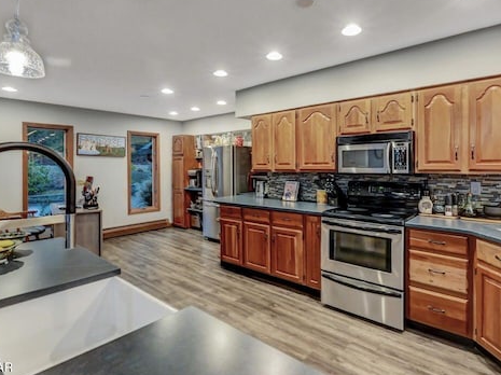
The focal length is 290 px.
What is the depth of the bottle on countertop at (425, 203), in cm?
288.1
